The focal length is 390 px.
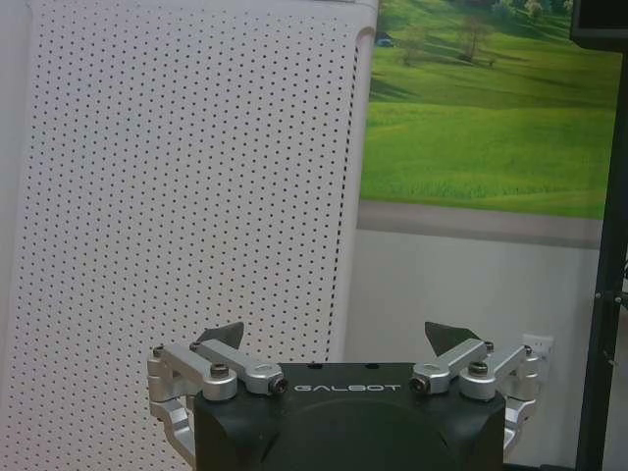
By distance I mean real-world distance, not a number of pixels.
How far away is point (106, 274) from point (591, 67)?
4.219 feet

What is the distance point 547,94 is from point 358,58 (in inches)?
29.95

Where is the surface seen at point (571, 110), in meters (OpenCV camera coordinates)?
(0.711, -0.360, 1.054)

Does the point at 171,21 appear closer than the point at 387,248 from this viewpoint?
Yes

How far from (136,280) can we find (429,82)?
91.9 cm

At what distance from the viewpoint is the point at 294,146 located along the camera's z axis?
1.907ft

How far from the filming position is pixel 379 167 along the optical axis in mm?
1098

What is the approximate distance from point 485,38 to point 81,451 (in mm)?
1322

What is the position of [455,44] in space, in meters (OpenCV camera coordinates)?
(0.398, -0.550, 1.074)

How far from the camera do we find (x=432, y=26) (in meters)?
1.078

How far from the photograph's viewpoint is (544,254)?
42.12 inches

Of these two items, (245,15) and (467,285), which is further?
(467,285)

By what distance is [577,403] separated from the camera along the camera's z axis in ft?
3.510

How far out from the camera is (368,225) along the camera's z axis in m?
1.105

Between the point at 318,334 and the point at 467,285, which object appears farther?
the point at 467,285

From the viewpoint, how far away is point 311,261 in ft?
1.911

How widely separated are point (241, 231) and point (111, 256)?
21.7 cm

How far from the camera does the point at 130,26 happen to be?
1.959 ft

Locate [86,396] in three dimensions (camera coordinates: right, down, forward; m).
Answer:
(-0.367, 0.253, 0.623)

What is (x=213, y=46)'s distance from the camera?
0.588 m

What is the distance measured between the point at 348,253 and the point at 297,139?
18.8 centimetres
